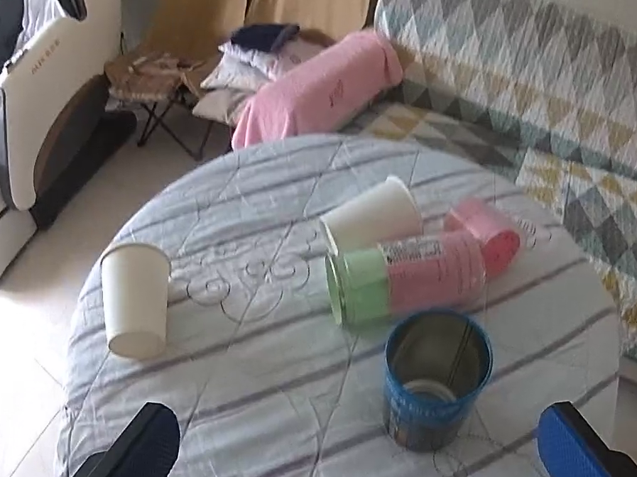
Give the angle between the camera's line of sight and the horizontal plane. 45°
